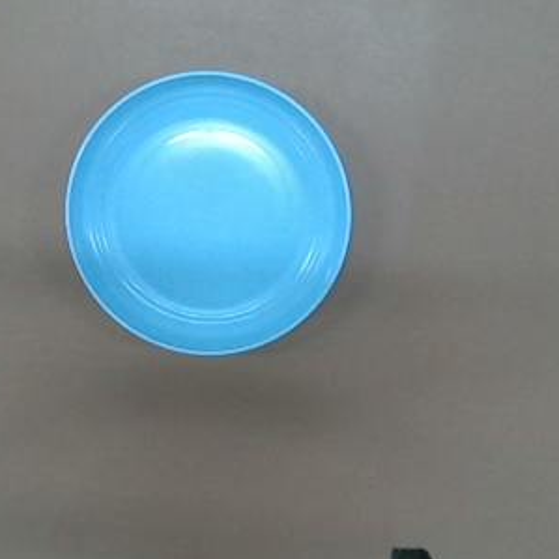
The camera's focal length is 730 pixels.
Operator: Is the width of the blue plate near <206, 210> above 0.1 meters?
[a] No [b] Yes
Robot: b
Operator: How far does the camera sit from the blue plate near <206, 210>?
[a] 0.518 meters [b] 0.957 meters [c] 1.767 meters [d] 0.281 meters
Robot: a
